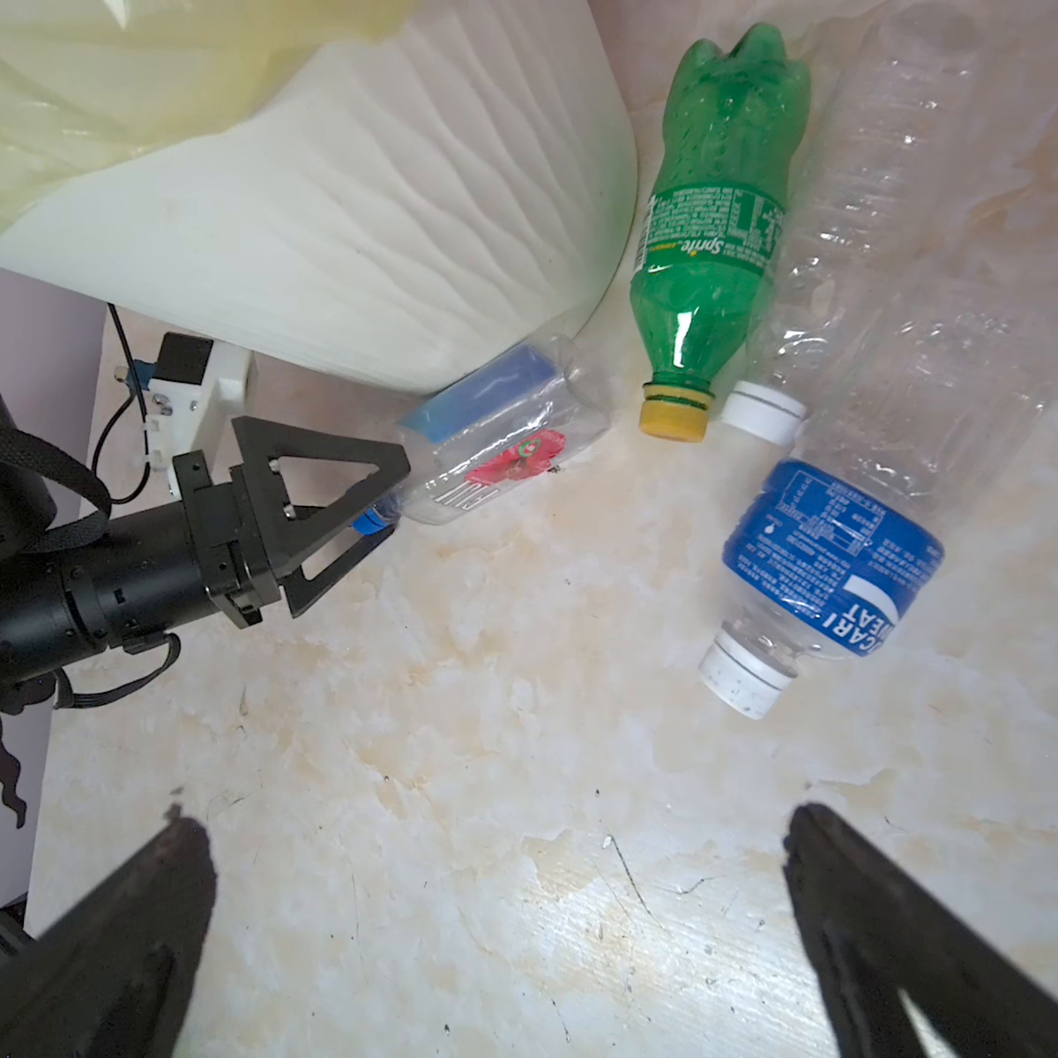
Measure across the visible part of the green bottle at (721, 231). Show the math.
True size ≈ 5.5 cm
Edges: (647, 215), (777, 244)
Apparent size = √((777 - 647)² + (244 - 215)²) = 133 px
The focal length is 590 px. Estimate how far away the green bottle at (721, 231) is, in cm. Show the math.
Depth = focal length · true size / apparent size = 590 · 5.5 / 133 = 24.4 cm
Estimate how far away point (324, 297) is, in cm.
22.5
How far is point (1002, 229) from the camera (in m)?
0.24
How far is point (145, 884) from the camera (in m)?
0.08
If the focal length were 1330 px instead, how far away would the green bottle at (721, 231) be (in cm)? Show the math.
Depth = focal length · true size / apparent size = 1330 · 5.5 / 133 = 55.0 cm
